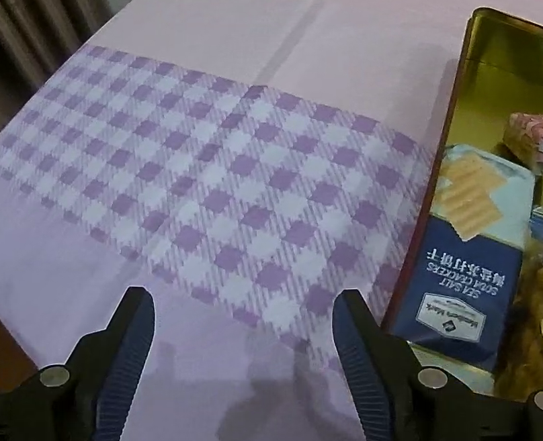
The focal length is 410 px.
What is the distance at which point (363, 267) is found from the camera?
0.193 m

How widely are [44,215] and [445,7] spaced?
0.333 meters

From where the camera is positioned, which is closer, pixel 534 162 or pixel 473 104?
pixel 534 162

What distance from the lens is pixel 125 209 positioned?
0.727ft

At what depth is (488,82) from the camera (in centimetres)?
23.8

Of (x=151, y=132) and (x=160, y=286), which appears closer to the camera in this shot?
(x=160, y=286)

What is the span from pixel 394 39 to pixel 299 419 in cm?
24.8

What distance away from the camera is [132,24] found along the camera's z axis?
30.6 cm

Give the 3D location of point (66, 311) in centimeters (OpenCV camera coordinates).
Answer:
(-10.7, 5.0, 19.7)

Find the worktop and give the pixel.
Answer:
[213,164]

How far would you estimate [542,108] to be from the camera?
0.227 m

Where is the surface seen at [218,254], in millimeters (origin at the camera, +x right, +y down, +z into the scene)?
(-26, 17, 204)

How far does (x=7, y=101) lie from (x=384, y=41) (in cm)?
82.1

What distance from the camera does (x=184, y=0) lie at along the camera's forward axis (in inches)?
12.38

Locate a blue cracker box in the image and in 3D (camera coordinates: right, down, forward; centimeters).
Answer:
[462,272], at (7.9, 2.2, 15.9)

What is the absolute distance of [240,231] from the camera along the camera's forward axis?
0.683 ft

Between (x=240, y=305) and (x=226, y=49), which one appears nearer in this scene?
(x=240, y=305)

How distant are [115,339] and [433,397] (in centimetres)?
7.2

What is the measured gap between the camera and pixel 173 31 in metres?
0.293
